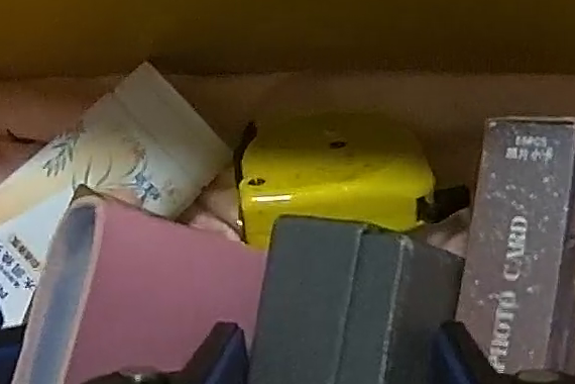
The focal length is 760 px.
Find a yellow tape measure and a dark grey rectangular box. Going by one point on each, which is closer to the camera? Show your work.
Yellow tape measure: at (333, 168), depth ≈ 21.6 cm
Dark grey rectangular box: at (338, 369), depth ≈ 12.7 cm
Compare the depths: 12.7 < 21.6
Closer: dark grey rectangular box
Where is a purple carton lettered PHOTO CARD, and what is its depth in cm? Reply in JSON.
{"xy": [531, 237], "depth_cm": 16.2}
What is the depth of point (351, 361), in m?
0.127
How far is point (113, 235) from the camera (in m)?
0.137
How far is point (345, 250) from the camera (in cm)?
13.8
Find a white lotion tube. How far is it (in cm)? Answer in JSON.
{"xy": [38, 195], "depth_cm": 22.0}
